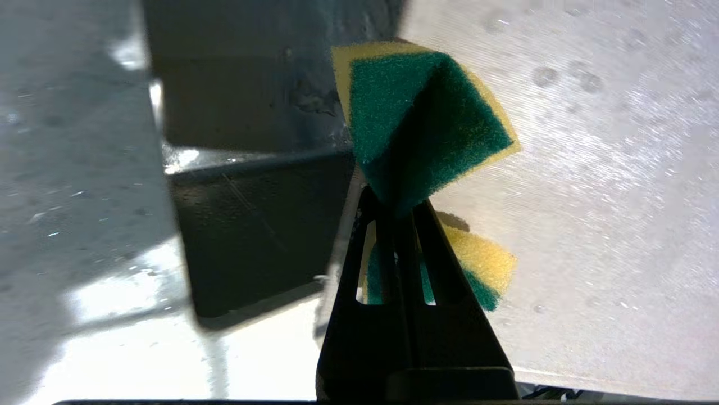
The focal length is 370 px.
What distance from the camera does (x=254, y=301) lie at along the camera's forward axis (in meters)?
0.22
